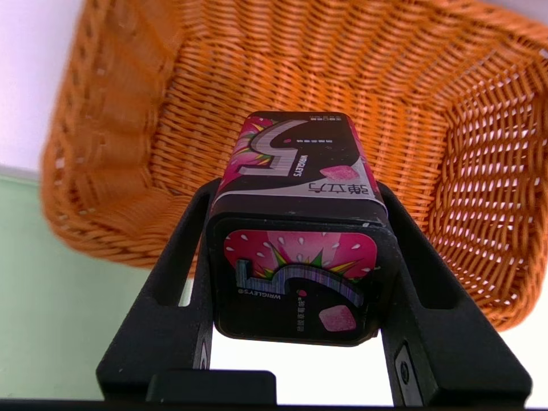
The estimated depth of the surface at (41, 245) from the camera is 25 centimetres.
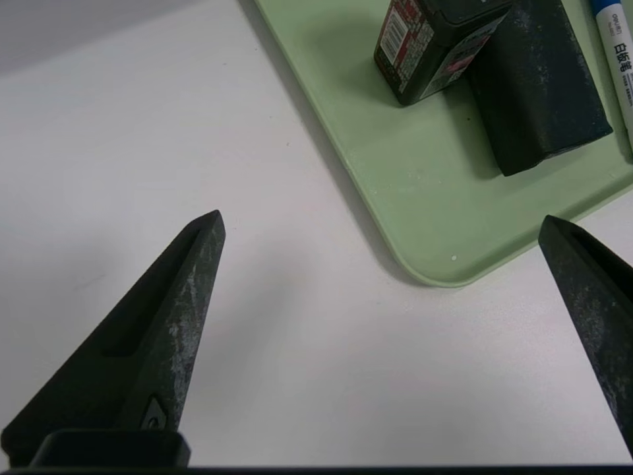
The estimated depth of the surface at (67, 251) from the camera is 24 centimetres.
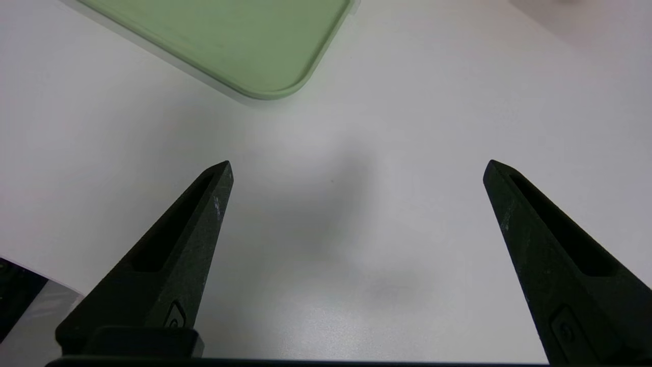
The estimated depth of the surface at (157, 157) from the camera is 20 centimetres.
